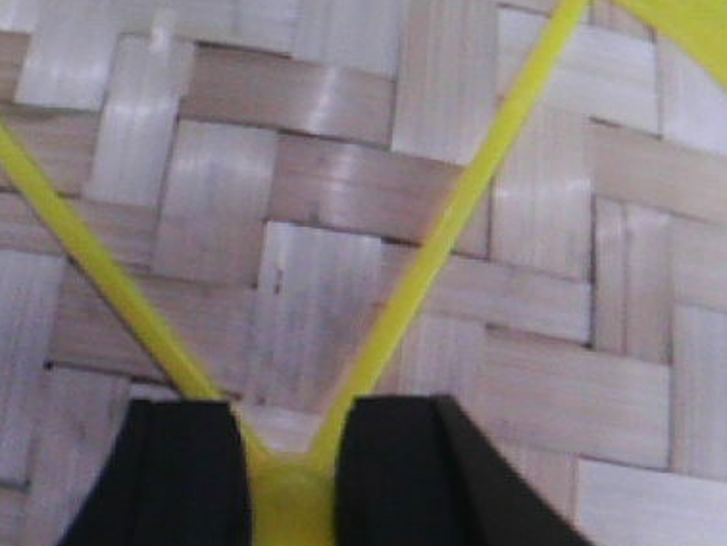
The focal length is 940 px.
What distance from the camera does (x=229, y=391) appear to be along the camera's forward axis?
0.463 feet

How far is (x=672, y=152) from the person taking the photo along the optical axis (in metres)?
0.164

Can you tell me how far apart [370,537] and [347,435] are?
1.7 centimetres

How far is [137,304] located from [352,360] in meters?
0.034

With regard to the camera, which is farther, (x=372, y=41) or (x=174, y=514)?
(x=372, y=41)

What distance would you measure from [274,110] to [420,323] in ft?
0.134

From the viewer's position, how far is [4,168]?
14.7 centimetres

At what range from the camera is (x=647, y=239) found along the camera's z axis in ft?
0.519

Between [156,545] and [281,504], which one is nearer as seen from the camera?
[156,545]

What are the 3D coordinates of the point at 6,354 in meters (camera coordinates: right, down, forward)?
(-0.054, 0.013, 0.142)

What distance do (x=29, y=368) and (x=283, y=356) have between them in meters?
0.039

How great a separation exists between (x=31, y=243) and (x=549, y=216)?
8.2 centimetres

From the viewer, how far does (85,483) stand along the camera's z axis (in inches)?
5.48

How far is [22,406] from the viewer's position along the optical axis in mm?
141

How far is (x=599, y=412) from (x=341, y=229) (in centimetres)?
4.8

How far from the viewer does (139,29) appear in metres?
0.153

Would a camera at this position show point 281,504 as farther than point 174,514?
Yes

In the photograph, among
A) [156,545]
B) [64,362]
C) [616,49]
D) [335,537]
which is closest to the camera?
[156,545]

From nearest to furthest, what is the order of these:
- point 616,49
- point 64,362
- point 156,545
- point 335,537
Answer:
point 156,545 → point 335,537 → point 64,362 → point 616,49

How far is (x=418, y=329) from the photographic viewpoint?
5.80 inches

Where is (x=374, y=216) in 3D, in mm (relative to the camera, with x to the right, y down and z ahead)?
(2, -9, 149)

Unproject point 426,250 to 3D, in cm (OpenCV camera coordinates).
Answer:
(1.0, -0.4, 15.0)

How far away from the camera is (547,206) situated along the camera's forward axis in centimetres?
15.5
